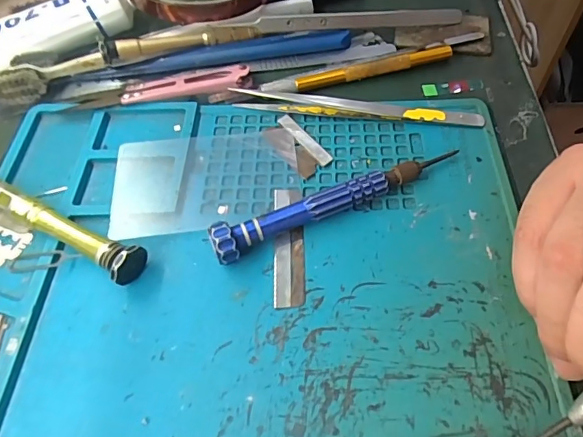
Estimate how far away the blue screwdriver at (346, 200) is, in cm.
21.0
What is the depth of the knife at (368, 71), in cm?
26.6
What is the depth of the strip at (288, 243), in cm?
20.4
